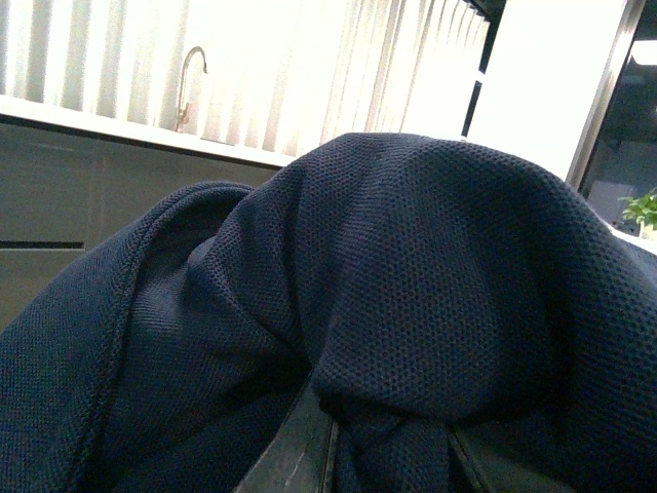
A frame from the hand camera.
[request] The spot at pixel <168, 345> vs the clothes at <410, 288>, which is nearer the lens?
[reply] clothes at <410, 288>
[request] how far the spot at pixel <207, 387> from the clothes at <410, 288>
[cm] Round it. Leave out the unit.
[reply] 5
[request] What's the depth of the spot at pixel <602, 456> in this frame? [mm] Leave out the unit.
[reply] 63
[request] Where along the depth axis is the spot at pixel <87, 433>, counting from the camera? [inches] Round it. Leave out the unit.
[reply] 3
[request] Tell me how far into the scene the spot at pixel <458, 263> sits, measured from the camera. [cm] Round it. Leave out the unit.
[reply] 7
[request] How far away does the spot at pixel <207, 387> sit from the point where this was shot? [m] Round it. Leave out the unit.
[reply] 0.08
